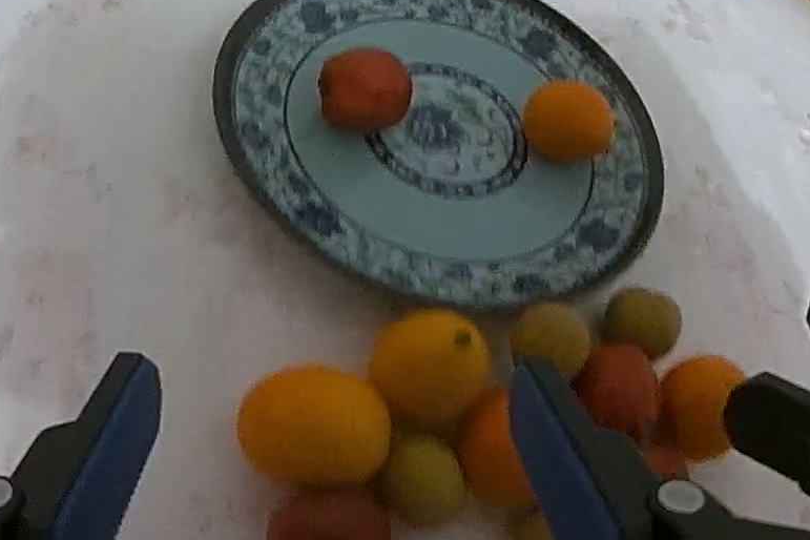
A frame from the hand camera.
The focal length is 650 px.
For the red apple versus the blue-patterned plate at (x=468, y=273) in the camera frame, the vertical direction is up.
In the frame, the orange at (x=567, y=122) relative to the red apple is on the right.
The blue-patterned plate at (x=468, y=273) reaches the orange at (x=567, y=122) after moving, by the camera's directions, 4 centimetres right, 5 centimetres up and 2 centimetres forward.
